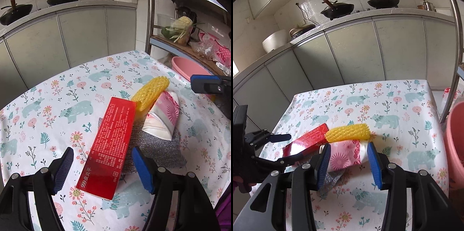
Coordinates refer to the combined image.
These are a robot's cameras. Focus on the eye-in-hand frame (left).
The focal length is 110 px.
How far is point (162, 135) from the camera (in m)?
0.138
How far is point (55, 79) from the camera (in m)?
0.252
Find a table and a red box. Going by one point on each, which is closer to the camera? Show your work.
Table: pixel (37, 128), depth ≈ 18.3 cm
Red box: pixel (111, 144), depth ≈ 12.5 cm
Depths: 12.5 < 18.3
Answer: red box
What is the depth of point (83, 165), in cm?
14.2
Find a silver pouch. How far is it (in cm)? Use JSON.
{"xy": [154, 147], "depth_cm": 14.0}
